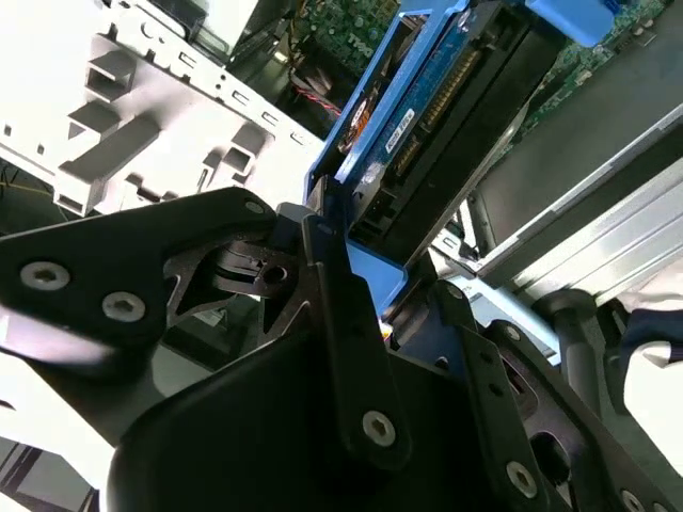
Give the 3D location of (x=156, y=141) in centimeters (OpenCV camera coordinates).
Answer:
(-20.9, -12.9, 47.8)

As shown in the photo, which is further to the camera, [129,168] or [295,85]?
[129,168]

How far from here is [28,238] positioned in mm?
69

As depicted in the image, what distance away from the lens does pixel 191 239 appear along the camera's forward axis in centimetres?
8.8

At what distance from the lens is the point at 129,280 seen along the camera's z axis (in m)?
0.07

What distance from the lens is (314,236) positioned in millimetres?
109

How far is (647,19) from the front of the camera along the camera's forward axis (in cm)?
34.9

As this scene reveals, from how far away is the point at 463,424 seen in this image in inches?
3.15

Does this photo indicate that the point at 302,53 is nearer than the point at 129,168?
Yes

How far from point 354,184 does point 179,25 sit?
0.598ft

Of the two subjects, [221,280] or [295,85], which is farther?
[295,85]

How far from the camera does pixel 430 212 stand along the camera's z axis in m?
0.13

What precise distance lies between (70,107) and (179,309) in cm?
49.2

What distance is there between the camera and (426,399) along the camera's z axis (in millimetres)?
84

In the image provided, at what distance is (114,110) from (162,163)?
74mm

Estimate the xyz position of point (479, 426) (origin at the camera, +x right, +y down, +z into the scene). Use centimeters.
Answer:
(2.5, 3.1, 7.6)

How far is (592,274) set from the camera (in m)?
0.53

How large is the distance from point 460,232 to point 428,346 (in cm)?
24.7

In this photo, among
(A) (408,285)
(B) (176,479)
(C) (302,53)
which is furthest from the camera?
(C) (302,53)

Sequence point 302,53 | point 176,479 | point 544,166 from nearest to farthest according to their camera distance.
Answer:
1. point 176,479
2. point 302,53
3. point 544,166

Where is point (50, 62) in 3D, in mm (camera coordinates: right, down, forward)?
(-306, -203, 442)

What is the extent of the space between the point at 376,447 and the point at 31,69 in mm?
561

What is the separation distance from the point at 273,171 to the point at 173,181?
12.6 cm
